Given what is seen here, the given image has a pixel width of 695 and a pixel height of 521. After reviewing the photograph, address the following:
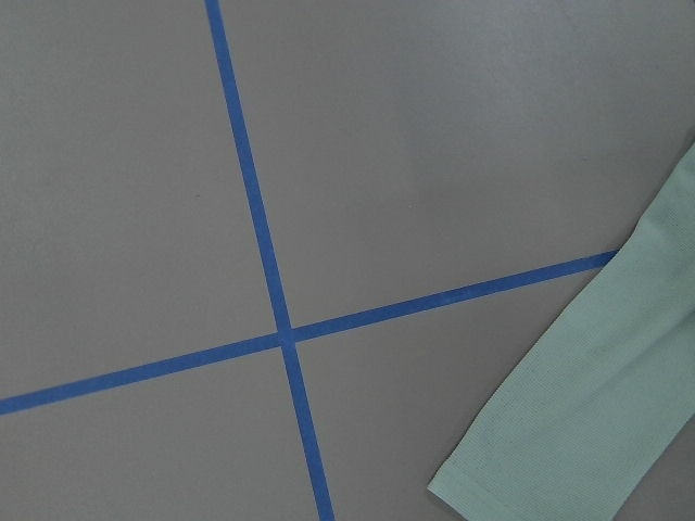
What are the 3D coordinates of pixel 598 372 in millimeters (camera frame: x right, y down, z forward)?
(182, 80, 367)

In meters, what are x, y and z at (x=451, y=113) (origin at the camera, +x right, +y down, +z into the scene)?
(0.079, -0.116, 0.389)

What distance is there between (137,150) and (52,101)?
0.070 m

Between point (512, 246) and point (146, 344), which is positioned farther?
point (512, 246)

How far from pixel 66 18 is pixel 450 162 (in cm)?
30.2

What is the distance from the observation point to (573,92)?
1.324 feet

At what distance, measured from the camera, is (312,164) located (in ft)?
1.221

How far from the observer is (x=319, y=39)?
0.387 m

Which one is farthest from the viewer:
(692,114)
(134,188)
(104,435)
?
(692,114)

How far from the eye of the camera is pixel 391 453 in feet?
1.147

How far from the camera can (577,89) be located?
0.404m

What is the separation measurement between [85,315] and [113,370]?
0.042m

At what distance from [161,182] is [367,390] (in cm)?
20.7

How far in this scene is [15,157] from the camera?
0.351 m

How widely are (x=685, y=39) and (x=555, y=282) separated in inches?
9.61

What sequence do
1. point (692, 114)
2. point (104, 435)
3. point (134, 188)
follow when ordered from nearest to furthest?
point (104, 435) < point (134, 188) < point (692, 114)

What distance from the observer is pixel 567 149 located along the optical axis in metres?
0.396

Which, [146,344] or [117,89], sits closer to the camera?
[146,344]

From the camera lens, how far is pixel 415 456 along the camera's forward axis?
0.351 metres

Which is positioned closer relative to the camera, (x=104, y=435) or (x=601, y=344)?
(x=104, y=435)

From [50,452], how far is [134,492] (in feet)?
0.198

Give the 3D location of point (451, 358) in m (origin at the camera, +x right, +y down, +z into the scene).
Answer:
(0.074, 0.069, 0.363)

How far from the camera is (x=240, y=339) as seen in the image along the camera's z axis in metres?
0.350
